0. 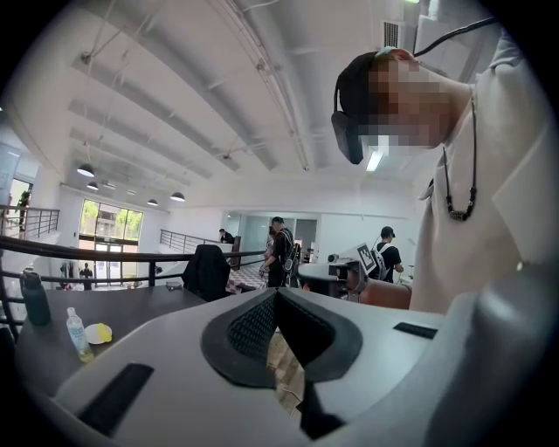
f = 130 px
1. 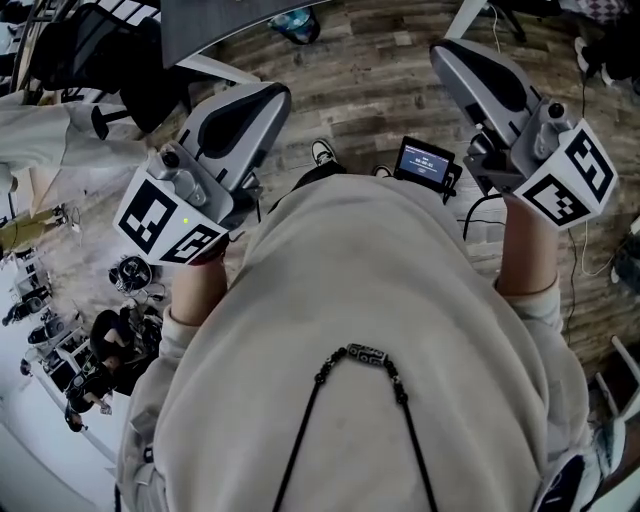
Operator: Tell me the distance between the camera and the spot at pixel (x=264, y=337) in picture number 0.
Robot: 82 mm
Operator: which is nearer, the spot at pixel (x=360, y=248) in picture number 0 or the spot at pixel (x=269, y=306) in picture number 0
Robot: the spot at pixel (x=269, y=306) in picture number 0
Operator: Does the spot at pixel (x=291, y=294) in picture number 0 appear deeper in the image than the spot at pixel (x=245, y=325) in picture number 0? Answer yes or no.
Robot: yes
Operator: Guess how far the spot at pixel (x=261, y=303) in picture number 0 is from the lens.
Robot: 84 mm
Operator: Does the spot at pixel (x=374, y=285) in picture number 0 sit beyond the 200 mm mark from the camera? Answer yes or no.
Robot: yes
